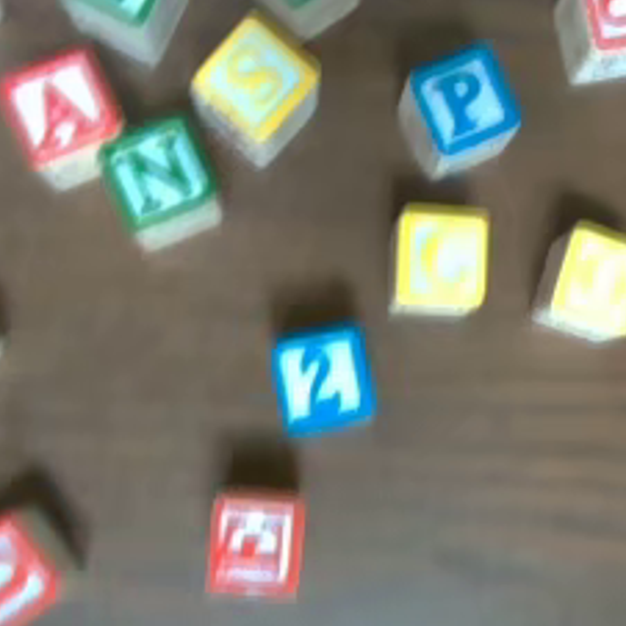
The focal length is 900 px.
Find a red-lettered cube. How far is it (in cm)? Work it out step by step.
Position in the image: (62, 112)
Edges: (19, 143), (111, 97)
Size in the image = √((111 − 19)² + (143 − 97)²) = 103 px
Real size ≈ 3.2 cm
Distance from the camera = focal length × real size ÷ size in the image = 900 × 3.2 ÷ 103 = 28.0 cm
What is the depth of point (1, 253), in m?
0.309
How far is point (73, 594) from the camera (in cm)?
31.4
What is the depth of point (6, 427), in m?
0.310
